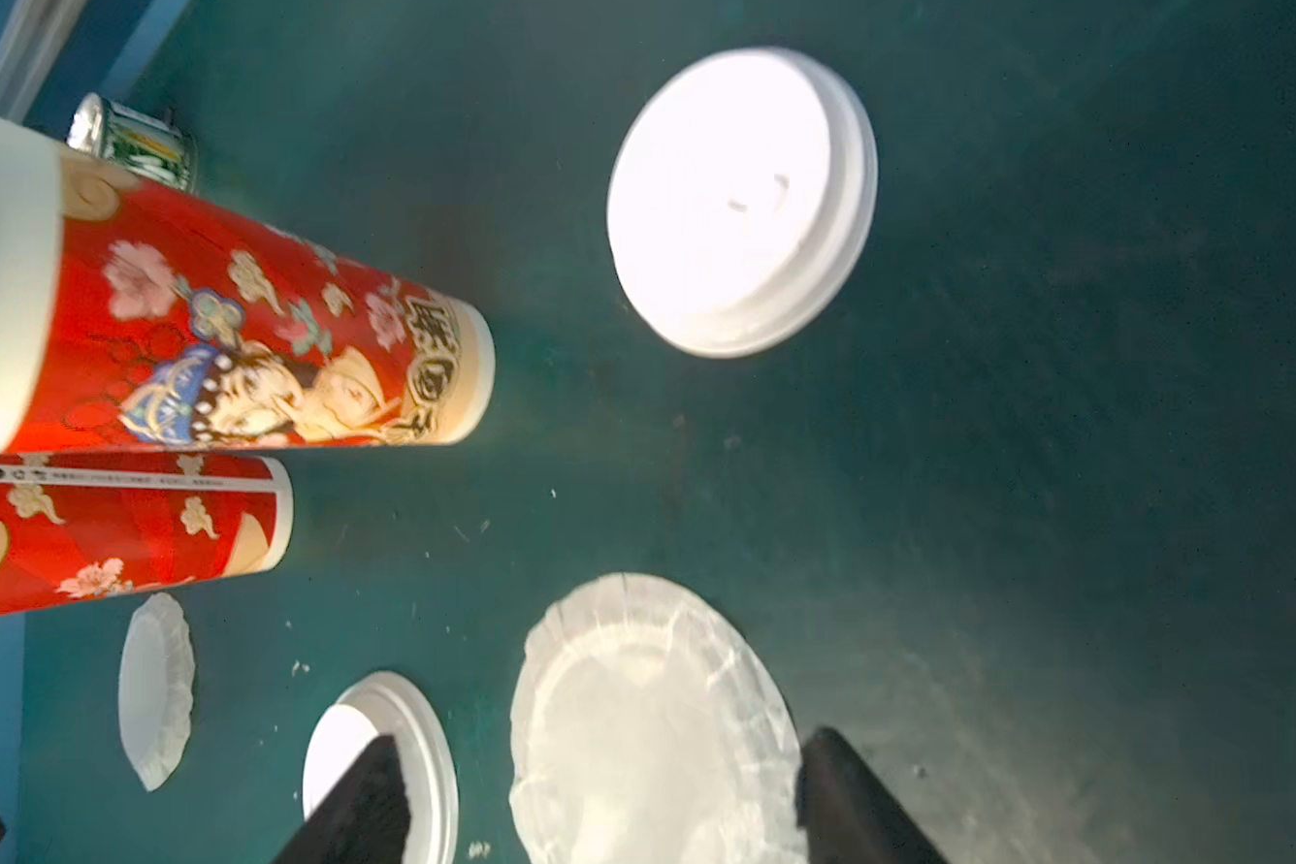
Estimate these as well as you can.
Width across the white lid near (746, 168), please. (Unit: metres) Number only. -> 0.087
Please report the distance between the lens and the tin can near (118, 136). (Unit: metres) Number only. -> 0.467
